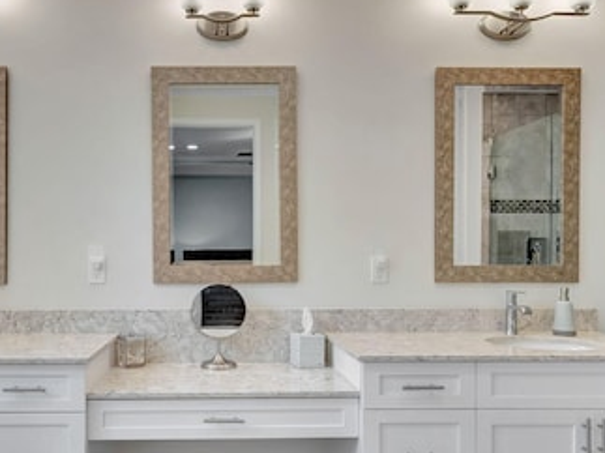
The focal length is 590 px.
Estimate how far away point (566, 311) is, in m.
2.25
